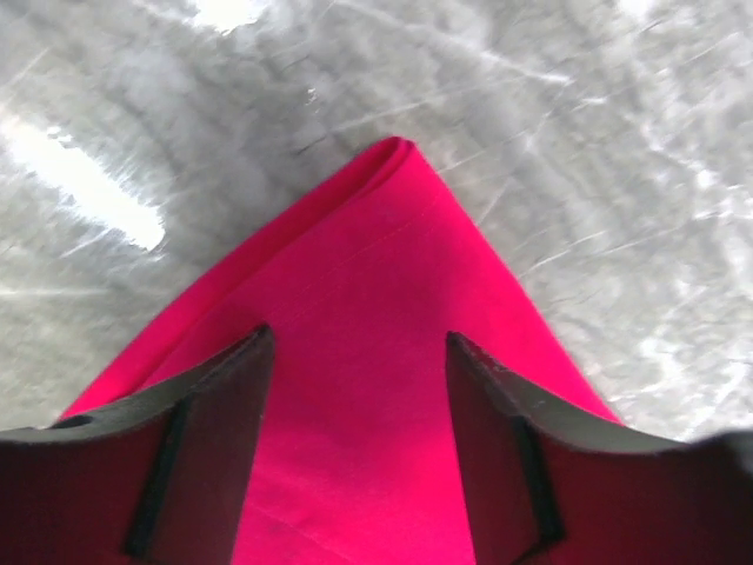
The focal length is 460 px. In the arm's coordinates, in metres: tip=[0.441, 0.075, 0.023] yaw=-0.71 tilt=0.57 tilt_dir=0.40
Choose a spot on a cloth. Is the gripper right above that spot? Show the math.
Cloth: pixel (378, 265)
Going straight down, the gripper lands at: (351, 330)
Gap right in the picture: about 0.009 m
Gap up in the picture: about 0.023 m
Picture right, in the arm's axes = (cos(yaw), sin(yaw)) = (cos(-0.71), sin(-0.71)) = (0.758, -0.652)
Picture up, in the arm's axes = (-sin(yaw), cos(yaw)) = (0.652, 0.758)
Move = gap right * picture right + gap up * picture up = 0.009 * (0.758, -0.652) + 0.023 * (0.652, 0.758) = (0.022, 0.012) m
New position = tip + move = (0.441, 0.075) + (0.022, 0.012) = (0.463, 0.087) m
Distance to move = sqrt(0.022^2 + 0.012^2) = 0.025 m
Lined up (within 0.02 m)? 0.025 >= 0.02, so no
